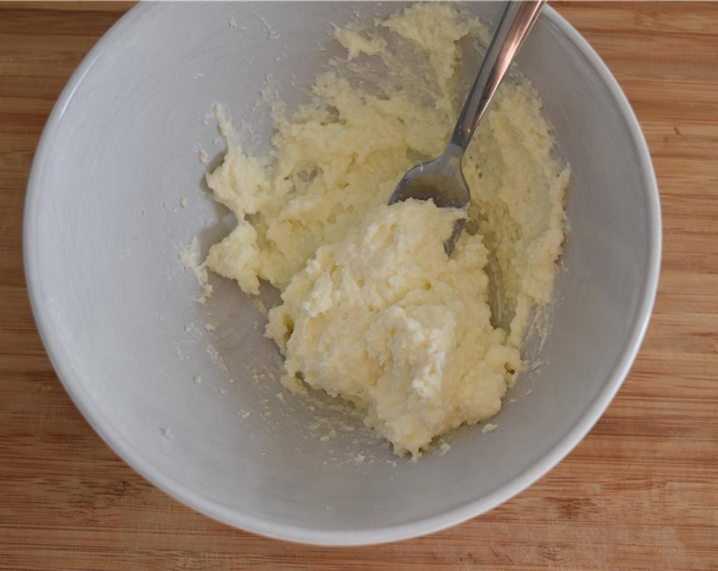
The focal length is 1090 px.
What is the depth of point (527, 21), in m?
0.326
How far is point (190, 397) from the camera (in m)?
0.345
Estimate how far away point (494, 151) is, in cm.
36.5
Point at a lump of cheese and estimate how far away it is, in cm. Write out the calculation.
Position in the image: (399, 327)
Edges: (327, 245), (478, 419)
Size in the image = √((478 − 327)² + (419 − 245)²) = 230 px
Real size ≈ 7.5 cm
Depth = focal length × real size ÷ size in the image = 1090 × 7.5 ÷ 230 = 35.5 cm
